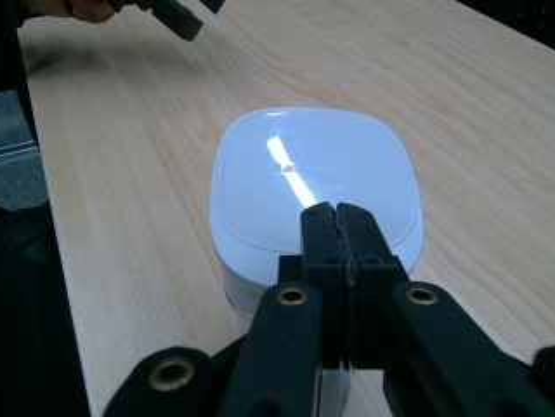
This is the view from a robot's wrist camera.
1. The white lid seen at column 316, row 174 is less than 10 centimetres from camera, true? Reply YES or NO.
NO
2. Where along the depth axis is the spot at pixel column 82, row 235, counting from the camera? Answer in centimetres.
About 26.7 centimetres
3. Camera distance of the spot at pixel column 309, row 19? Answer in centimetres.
About 51.3 centimetres
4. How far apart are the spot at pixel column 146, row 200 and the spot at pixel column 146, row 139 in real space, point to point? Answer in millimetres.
About 73 millimetres
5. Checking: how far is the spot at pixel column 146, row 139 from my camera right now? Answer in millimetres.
About 336 millimetres
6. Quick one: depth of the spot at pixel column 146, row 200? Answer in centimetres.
About 28.9 centimetres
